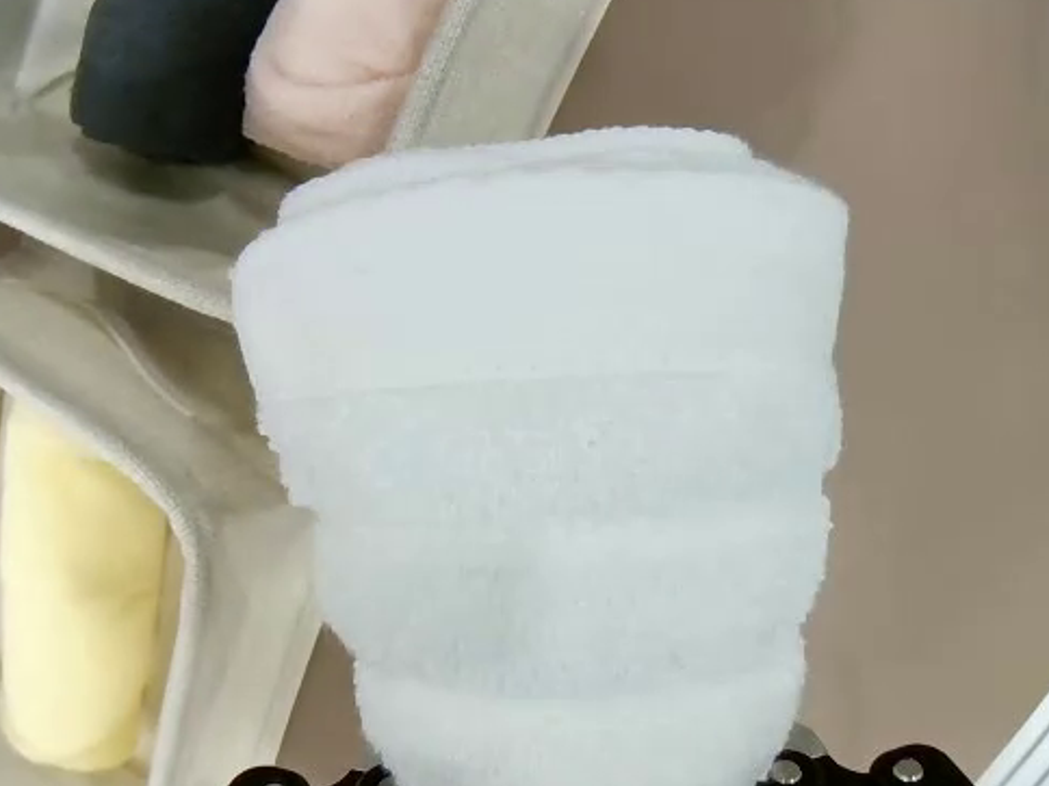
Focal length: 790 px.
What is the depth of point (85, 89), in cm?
21.0
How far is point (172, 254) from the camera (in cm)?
20.3
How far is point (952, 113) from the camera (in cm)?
25.4
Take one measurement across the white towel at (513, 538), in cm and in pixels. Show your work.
Physical size ~ 6.1 cm
Edge pixels: (315, 538), (826, 538)
Size in the image = 826 - 315 = 511 px
